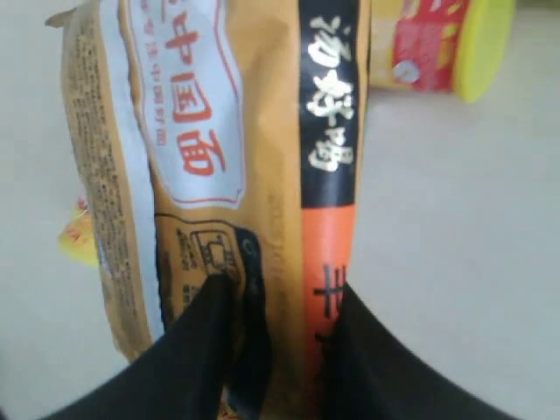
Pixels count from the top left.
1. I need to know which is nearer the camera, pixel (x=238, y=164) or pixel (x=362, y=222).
Pixel (x=238, y=164).
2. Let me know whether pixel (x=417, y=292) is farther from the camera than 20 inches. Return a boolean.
False
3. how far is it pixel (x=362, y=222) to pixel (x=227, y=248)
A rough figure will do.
About 9 inches.
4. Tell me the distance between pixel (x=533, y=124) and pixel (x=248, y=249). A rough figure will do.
About 9 inches.
